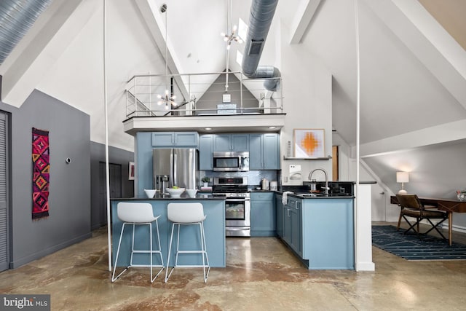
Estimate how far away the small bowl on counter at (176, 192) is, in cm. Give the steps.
Endpoints: (166, 190), (185, 190)
Actual span ≈ 27.2 cm
Span in the image = 185 − 166 = 19 px
Focal length ≈ 250 px
Distance = focal length × actual span ÷ span in the image = 250 × 27.2 ÷ 19 = 357.9 cm
